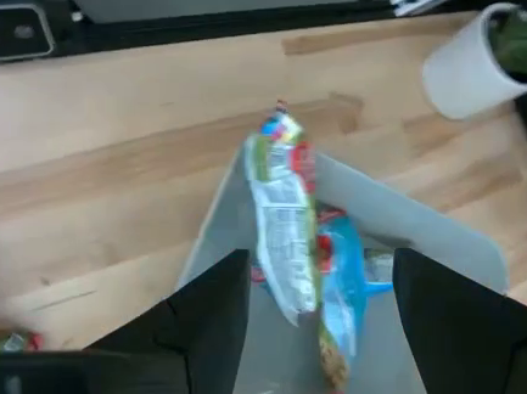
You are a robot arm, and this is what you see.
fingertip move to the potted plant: 5.6 inches right, then 1.9 inches up, then 8.8 inches forward.
